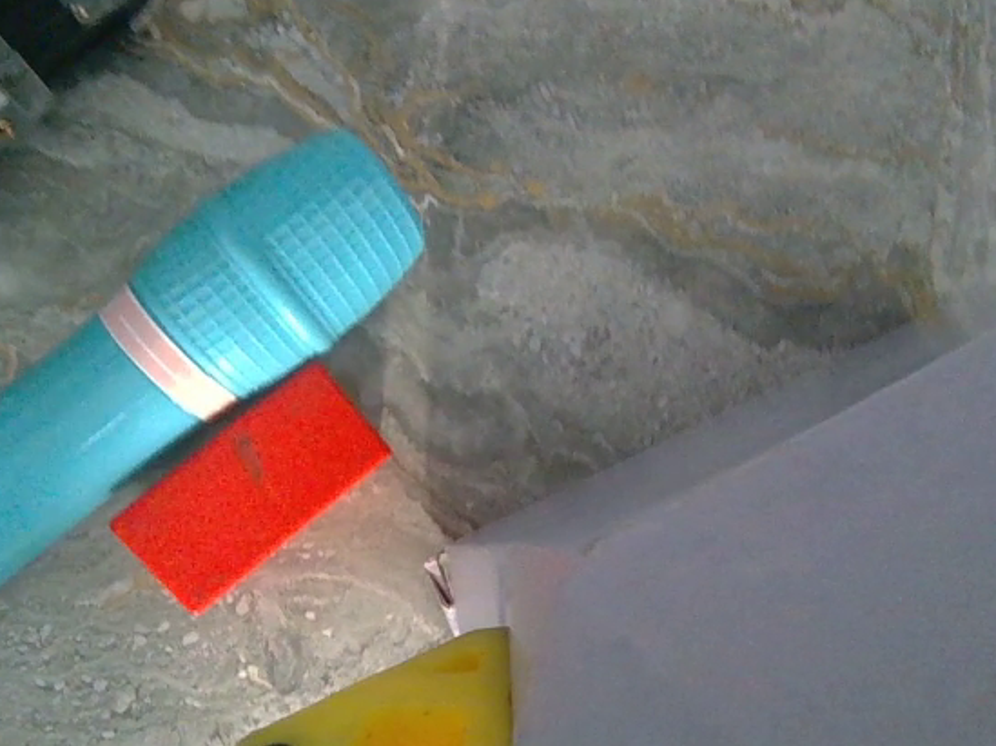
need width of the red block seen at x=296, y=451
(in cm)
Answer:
2.8 centimeters.
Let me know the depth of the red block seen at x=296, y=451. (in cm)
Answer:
16.9 centimeters.
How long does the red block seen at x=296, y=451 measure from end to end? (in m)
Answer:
0.059 meters.
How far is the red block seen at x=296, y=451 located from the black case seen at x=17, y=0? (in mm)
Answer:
106 millimeters.
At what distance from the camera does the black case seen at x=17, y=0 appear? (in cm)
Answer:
13.8 centimeters.
